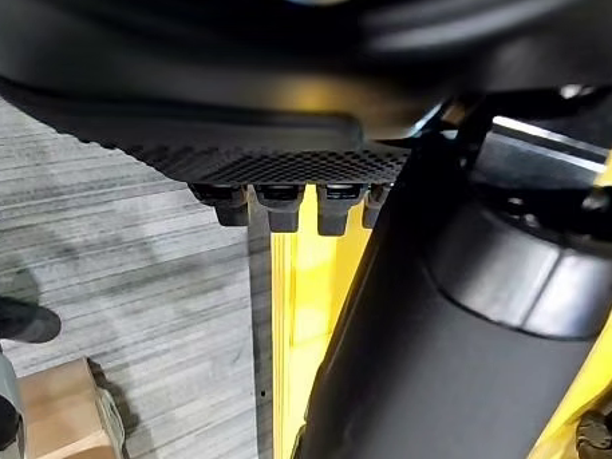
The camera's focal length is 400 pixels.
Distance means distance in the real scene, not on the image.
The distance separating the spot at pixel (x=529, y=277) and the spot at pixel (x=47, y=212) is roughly 69cm.
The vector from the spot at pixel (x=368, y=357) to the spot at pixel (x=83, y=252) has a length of 69cm.
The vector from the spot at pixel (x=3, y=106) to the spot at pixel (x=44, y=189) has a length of 11cm.
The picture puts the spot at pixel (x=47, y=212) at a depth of 60cm.
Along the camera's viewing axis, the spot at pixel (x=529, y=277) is 5cm out.
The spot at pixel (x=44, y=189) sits 59cm from the camera.
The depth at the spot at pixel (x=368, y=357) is 6cm.
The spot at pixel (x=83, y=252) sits 65cm from the camera.
